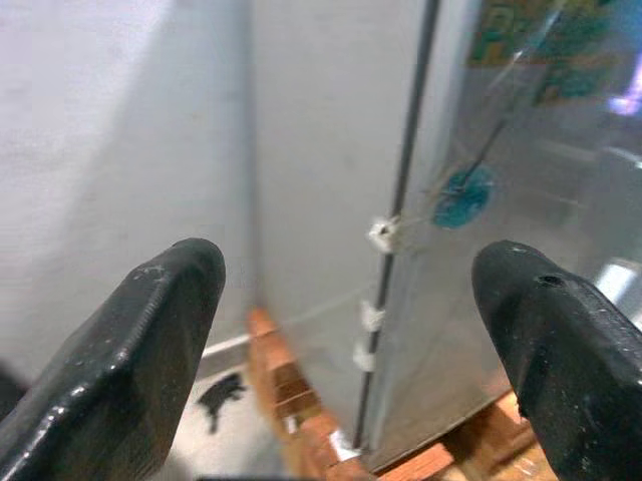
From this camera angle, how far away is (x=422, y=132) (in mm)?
371

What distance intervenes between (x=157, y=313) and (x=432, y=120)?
338 millimetres

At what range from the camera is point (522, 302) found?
0.080 m

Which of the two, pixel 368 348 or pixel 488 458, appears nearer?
pixel 368 348

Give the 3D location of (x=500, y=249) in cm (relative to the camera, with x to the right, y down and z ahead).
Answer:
(4.6, 0.1, 10.5)

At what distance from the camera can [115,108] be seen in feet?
2.128

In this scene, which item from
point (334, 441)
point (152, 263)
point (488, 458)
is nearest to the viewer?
point (152, 263)

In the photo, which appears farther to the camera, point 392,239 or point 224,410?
point 224,410

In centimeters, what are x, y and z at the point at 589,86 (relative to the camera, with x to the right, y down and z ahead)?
(26.7, -15.8, 40.3)

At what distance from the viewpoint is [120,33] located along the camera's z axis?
60.5 centimetres

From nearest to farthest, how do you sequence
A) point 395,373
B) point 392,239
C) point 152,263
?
point 152,263 → point 392,239 → point 395,373

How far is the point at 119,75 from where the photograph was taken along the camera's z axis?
24.78 inches

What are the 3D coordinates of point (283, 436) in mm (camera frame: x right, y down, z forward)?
(-84, 414, 871)

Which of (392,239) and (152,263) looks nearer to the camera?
(152,263)

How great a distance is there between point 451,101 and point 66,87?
1.869ft

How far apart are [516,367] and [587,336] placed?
0.068ft

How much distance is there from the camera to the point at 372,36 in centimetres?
39.7

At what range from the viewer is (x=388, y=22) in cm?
37.4

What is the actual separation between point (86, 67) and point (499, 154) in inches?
23.29

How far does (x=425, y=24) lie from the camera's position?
33.8 cm

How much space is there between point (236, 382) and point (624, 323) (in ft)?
3.399

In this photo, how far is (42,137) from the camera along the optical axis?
24.33 inches

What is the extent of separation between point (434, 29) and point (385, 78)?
0.238 feet
